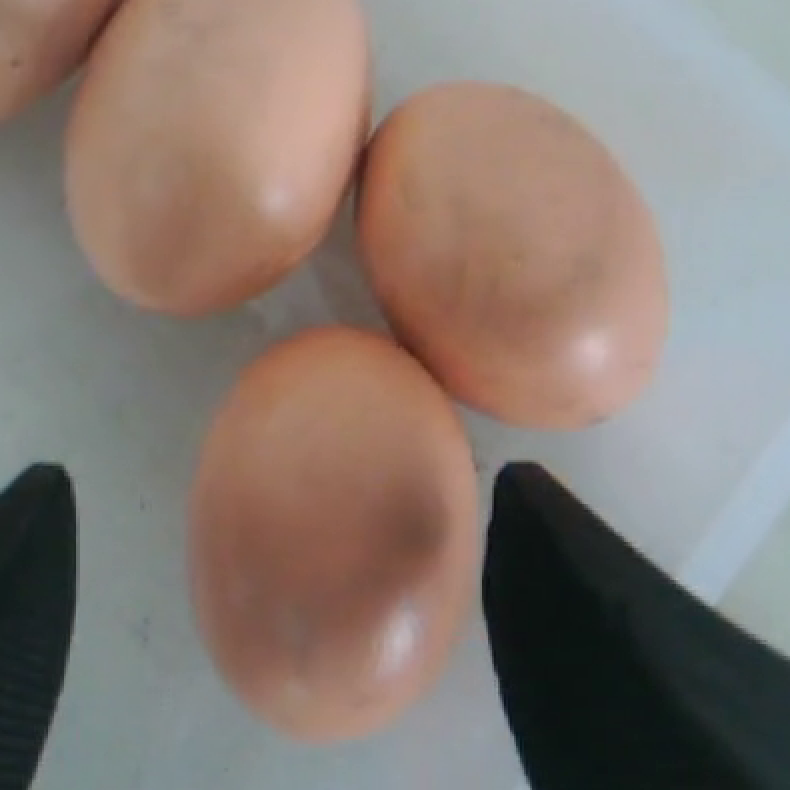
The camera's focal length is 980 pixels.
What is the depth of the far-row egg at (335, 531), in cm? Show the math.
Actual span ≈ 5.4 cm
Edges: (335, 327), (335, 739)
Apparent span = 739 - 327 = 412 px
Depth = focal length * actual span / apparent span = 980 * 5.4 / 412 = 12.8 cm
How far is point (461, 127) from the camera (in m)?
0.135
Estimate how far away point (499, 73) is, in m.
0.178
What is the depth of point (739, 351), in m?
0.179
